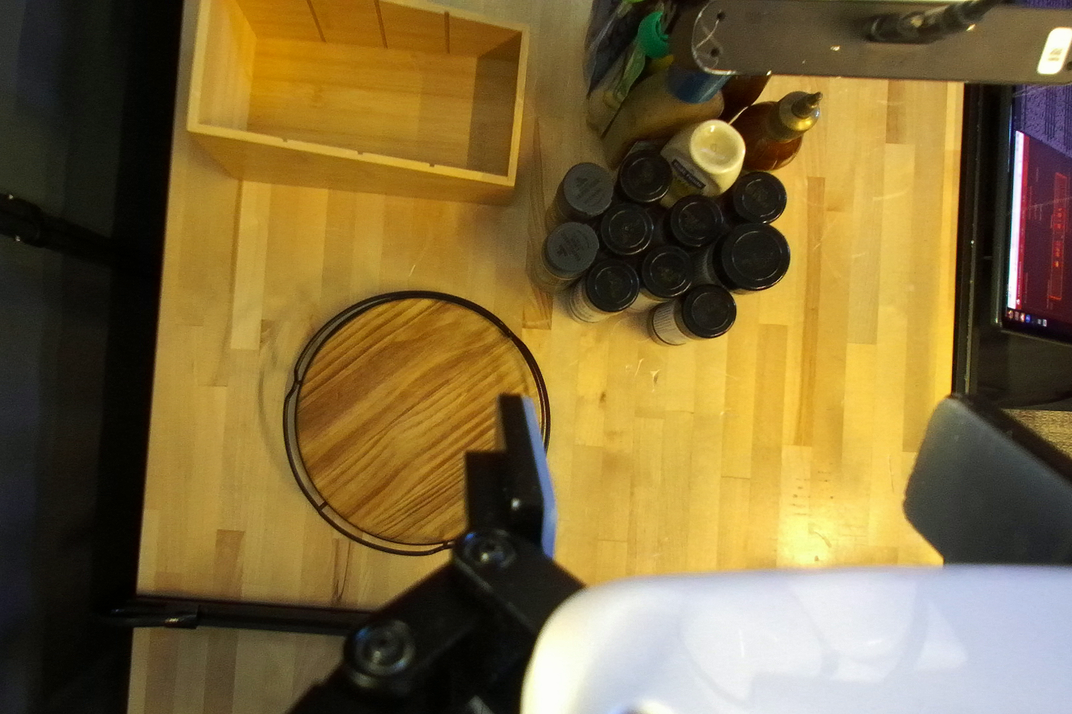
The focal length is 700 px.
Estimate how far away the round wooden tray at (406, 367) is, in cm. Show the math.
True size ≈ 24.5 cm
Edges: (317, 509), (496, 318)
Apparent size = √((496 - 317)² + (509 - 318)²) = 262 px
Depth = focal length · true size / apparent size = 700 · 24.5 / 262 = 65.5 cm
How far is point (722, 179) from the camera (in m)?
0.54
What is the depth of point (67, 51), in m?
0.77
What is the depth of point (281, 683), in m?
0.67
